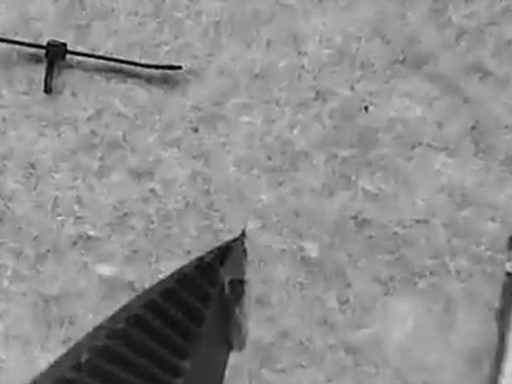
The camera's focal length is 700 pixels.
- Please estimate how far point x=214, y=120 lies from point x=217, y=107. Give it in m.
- 0.004 meters.
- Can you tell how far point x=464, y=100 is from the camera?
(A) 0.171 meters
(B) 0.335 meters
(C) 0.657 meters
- A
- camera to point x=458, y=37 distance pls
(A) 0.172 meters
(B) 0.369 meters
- A
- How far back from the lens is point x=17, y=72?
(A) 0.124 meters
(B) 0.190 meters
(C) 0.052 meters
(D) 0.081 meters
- B
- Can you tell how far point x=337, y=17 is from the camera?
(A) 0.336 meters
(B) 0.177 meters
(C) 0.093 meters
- B
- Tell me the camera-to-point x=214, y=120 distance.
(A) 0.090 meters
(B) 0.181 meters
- B
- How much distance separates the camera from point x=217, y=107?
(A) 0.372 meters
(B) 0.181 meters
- B
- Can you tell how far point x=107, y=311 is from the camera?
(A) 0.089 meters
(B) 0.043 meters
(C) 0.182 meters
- C
